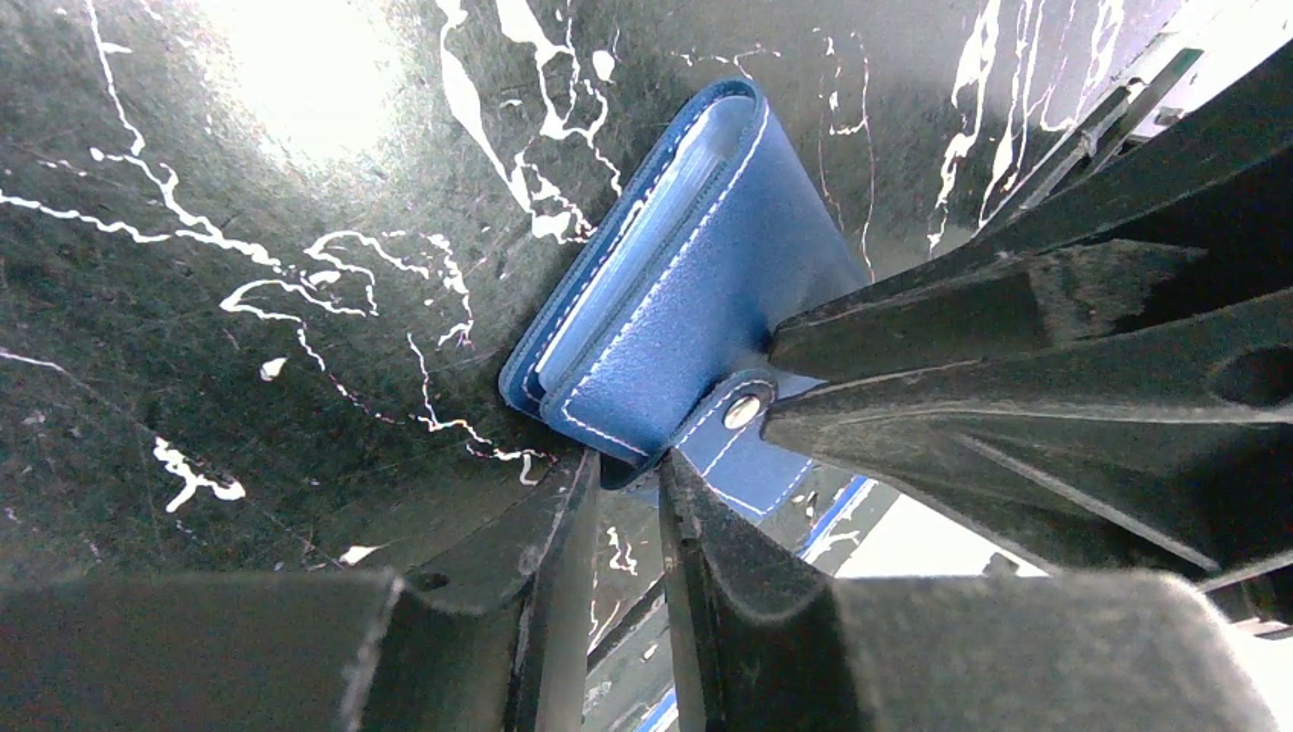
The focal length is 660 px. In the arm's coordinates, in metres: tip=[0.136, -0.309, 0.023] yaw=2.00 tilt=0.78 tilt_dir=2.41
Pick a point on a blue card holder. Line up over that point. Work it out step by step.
Blue card holder: pixel (715, 255)
Where the gripper would land: (624, 450)
Offset right in the picture ≈ 0.015 m
Offset up in the picture ≈ 0.046 m
Picture right, in the arm's axes = (cos(yaw), sin(yaw)) = (cos(2.00), sin(2.00)) = (-0.416, 0.909)
Picture up, in the arm's axes = (-sin(yaw), cos(yaw)) = (-0.909, -0.416)
Move = offset right × picture right + offset up × picture up = 0.015 × (-0.416, 0.909) + 0.046 × (-0.909, -0.416) = (-0.048, -0.006) m
New position = tip + move = (0.136, -0.309) + (-0.048, -0.006) = (0.088, -0.315) m
Distance to move = √((-0.048)² + (-0.006)²) = 0.048 m
Lined up already (within 0.02 m)? 0.048 ≥ 0.02, so no
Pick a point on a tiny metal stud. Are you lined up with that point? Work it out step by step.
Tiny metal stud: pixel (743, 410)
Where the gripper would land: (624, 450)
Offset right in the picture ≈ 0.025 m
Offset up in the picture ≈ 0.006 m
Picture right, in the arm's axes = (cos(yaw), sin(yaw)) = (cos(2.00), sin(2.00)) = (-0.416, 0.909)
Picture up, in the arm's axes = (-sin(yaw), cos(yaw)) = (-0.909, -0.416)
Move = offset right × picture right + offset up × picture up = 0.025 × (-0.416, 0.909) + 0.006 × (-0.909, -0.416) = (-0.016, 0.020) m
New position = tip + move = (0.136, -0.309) + (-0.016, 0.020) = (0.120, -0.289) m
Distance to move = √((-0.016)² + 0.020²) = 0.026 m
Lined up (within 0.02 m)? 0.026 ≥ 0.02, so no
